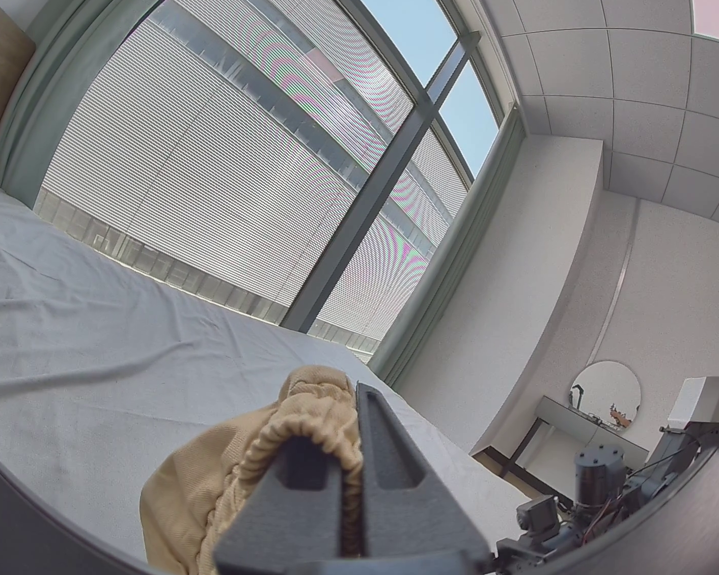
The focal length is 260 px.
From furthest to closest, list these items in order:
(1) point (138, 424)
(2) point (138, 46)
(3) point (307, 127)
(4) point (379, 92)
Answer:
(4) point (379, 92) > (3) point (307, 127) > (2) point (138, 46) > (1) point (138, 424)

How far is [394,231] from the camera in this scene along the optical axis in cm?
170.8

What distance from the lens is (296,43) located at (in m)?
0.911

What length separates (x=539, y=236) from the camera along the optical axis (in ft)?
6.131

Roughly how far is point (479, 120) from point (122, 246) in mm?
2701

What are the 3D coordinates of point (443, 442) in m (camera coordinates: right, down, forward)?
(0.358, 0.668, 1.034)

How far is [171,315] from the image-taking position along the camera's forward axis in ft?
2.344

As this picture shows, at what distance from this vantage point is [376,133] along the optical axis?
1.418 meters

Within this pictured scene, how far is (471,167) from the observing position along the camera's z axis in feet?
6.815

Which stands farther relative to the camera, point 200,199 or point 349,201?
point 349,201

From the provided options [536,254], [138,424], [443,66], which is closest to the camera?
[138,424]

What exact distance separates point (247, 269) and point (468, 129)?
6.699 feet

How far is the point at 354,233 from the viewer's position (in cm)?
143.5

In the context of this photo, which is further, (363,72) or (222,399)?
(363,72)

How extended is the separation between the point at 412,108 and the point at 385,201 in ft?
2.393

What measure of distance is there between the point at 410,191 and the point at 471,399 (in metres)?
1.520

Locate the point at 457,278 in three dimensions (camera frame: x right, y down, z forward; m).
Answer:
(0.791, -0.061, 2.074)

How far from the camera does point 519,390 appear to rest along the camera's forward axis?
190.0 cm

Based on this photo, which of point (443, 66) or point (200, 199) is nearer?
point (200, 199)

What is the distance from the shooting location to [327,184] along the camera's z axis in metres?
1.350

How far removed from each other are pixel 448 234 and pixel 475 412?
51.42 inches

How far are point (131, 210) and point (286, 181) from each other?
71.9 centimetres

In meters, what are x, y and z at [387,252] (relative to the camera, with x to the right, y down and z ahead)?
(0.189, -0.233, 1.736)
